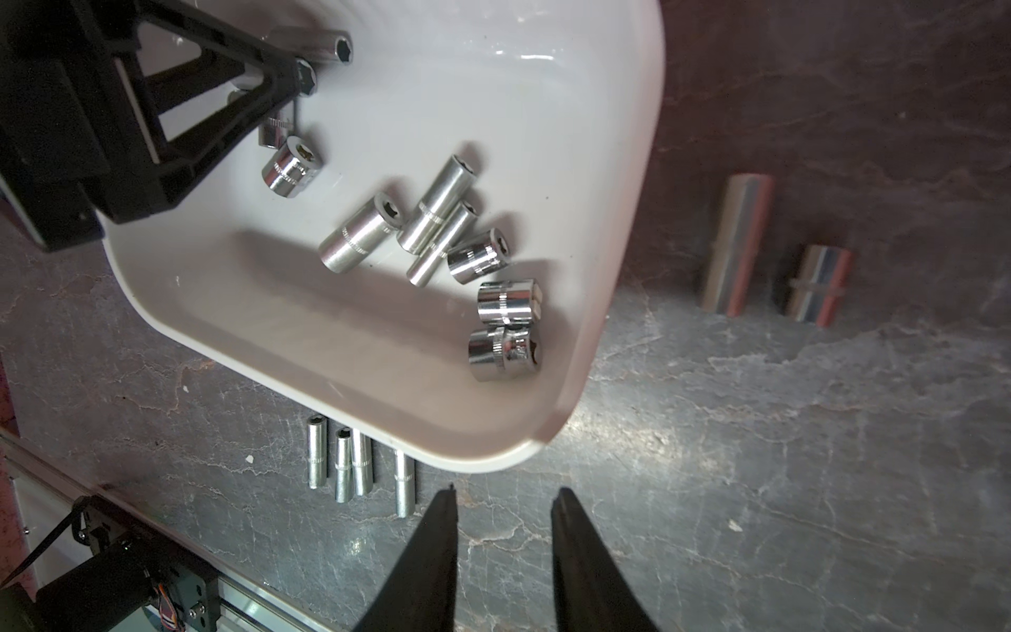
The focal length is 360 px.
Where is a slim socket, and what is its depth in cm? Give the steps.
Position in the image: (461, 220)
Edges: (412, 284), (471, 206)
Size in pixels = √((471 − 412)² + (284 − 206)²) = 98 px
Real size ≈ 5.0 cm
Depth = focal length × real size ÷ size in pixels = 360 × 5.0 ÷ 98 = 18.4 cm
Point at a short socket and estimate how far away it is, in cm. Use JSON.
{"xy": [377, 220], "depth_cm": 18.4}
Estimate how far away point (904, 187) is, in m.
0.122
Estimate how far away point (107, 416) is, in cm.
35.7
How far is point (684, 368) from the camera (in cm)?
15.8
